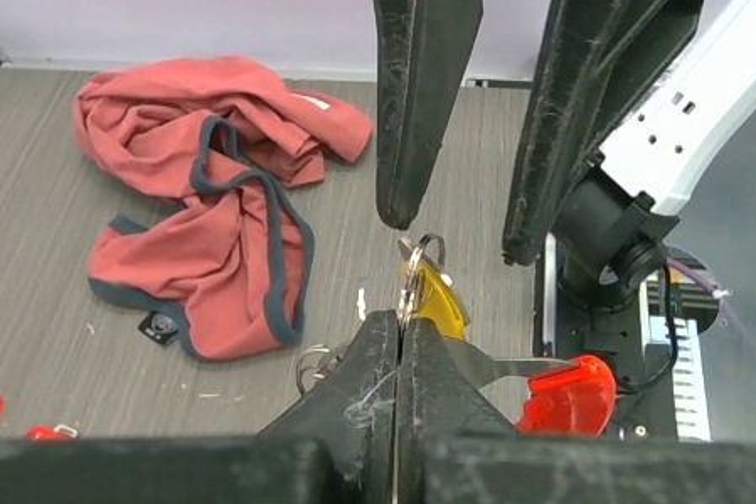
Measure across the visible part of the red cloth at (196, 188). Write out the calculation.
Actual span ≈ 26.3 cm
Edge pixels: (154, 308), (243, 59)
Apparent span = sqrt((243 - 154)^2 + (308 - 59)^2) = 264 px
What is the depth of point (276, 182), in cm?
63.0
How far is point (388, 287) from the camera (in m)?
0.59
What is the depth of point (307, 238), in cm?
61.9
